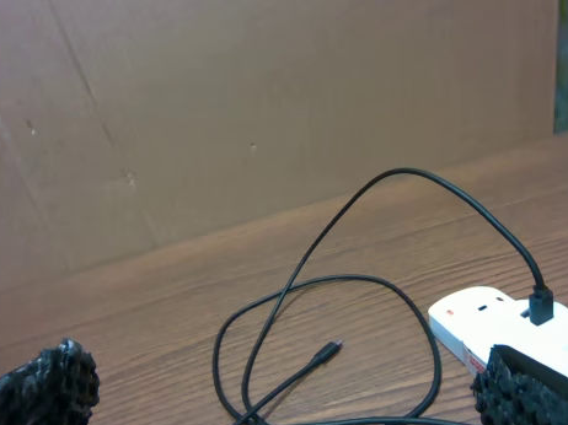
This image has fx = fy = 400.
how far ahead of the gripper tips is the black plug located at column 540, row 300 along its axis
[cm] About 14.3 cm
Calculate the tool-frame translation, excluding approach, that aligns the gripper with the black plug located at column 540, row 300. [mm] 161 mm to the right and 84 mm down
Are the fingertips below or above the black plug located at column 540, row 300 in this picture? Below
